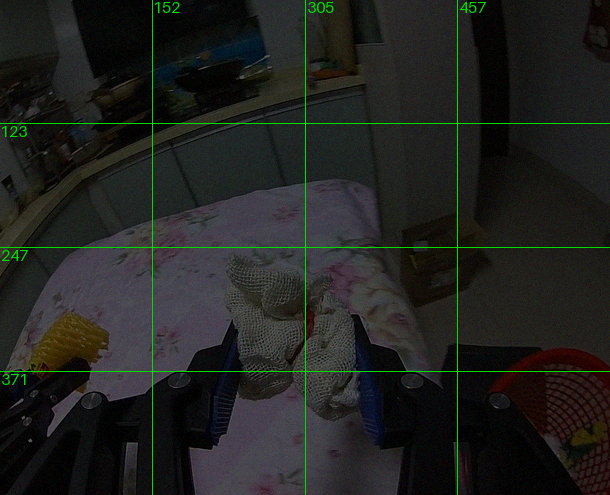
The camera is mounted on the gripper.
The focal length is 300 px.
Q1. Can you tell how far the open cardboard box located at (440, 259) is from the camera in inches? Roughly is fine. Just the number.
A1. 38

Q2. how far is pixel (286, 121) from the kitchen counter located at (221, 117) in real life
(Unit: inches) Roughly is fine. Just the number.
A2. 9

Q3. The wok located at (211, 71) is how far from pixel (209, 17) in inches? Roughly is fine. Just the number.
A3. 16

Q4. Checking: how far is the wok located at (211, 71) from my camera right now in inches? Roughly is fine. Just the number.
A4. 39

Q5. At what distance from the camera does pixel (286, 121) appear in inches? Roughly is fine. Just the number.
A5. 40

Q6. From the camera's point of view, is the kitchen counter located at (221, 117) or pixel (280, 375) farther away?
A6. kitchen counter located at (221, 117)

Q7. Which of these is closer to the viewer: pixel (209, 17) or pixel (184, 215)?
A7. pixel (184, 215)

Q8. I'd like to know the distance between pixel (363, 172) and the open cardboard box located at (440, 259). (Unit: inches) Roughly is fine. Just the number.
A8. 19

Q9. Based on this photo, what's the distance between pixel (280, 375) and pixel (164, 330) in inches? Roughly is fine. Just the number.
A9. 11

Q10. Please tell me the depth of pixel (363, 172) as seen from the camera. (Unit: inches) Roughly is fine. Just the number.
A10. 47

